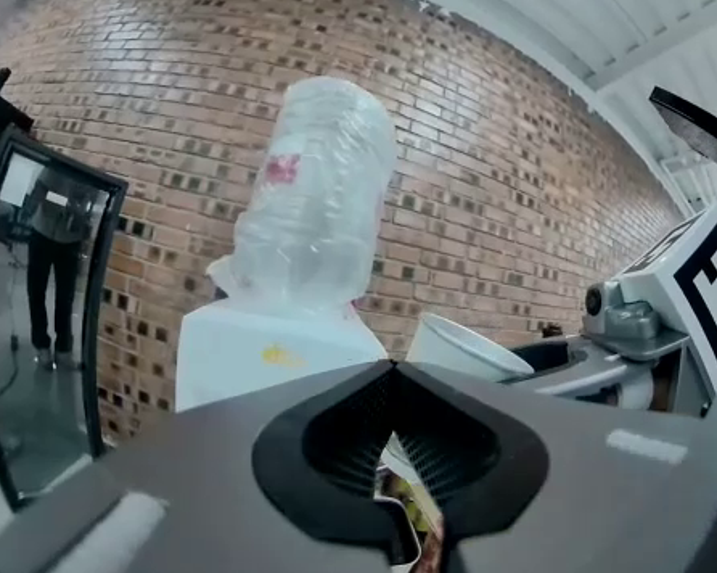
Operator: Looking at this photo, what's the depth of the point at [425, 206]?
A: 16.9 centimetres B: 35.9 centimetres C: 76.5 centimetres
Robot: C
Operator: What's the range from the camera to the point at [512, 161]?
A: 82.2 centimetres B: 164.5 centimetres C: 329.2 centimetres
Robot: A
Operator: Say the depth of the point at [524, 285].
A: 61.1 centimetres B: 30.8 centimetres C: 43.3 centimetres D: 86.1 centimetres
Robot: D
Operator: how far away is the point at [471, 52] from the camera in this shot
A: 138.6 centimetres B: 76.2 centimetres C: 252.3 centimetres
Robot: B
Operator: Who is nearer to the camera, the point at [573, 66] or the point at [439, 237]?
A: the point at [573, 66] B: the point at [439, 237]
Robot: B
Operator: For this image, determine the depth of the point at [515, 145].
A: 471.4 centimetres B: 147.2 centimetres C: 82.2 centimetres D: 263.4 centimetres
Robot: C
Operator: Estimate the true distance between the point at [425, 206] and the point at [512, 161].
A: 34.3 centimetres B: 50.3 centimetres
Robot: B
